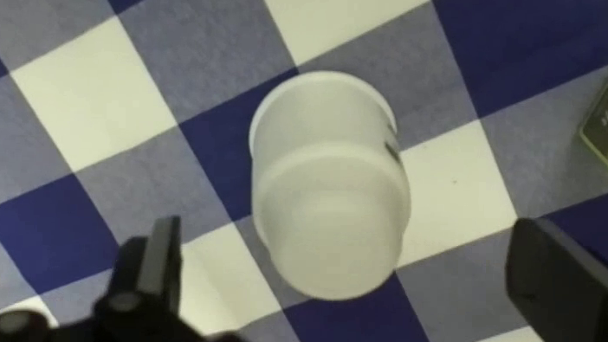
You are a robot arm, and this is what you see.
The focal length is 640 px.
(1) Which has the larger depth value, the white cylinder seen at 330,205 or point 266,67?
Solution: Point 266,67
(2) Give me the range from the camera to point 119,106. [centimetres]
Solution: 21.1 cm
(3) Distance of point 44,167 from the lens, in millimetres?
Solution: 221 mm
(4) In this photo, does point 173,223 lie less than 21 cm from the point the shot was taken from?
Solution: Yep
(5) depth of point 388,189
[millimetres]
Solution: 156 mm
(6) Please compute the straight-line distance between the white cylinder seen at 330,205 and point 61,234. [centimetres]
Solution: 13.1 cm
